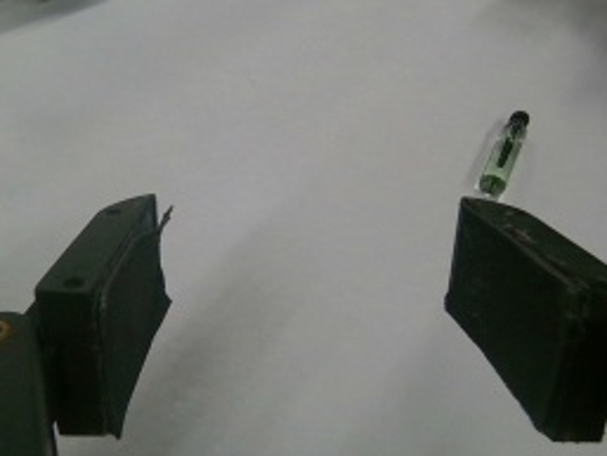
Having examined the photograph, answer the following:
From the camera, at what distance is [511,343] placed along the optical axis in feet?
0.28

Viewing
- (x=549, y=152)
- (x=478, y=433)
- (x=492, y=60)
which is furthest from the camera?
(x=492, y=60)

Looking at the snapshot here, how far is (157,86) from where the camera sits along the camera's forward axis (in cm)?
18.5

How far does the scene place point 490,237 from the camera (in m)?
0.09

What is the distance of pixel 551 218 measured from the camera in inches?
8.49

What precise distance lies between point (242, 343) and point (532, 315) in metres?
0.08

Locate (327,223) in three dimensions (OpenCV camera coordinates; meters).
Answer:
(0.008, -0.002, 0.177)

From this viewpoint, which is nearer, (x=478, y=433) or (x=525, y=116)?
(x=478, y=433)

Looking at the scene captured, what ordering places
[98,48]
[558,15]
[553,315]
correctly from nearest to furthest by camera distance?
[553,315] → [98,48] → [558,15]

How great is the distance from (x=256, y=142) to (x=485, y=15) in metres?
0.18

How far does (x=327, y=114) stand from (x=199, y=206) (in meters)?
0.07

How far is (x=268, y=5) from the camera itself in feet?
0.76

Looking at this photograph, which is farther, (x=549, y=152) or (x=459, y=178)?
(x=549, y=152)

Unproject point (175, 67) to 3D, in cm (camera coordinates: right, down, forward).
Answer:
(-4.9, -6.2, 19.3)

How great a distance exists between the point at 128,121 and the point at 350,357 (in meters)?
0.11

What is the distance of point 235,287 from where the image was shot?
0.500ft

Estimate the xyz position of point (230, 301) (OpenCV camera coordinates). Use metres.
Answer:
(-0.022, 0.021, 0.149)

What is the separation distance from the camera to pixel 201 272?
15.1 cm

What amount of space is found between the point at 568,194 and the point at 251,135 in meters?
0.14

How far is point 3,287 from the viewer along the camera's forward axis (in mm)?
129

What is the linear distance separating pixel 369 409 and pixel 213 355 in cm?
4.7

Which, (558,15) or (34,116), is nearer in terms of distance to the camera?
(34,116)

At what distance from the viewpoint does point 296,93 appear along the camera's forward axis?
0.679 ft
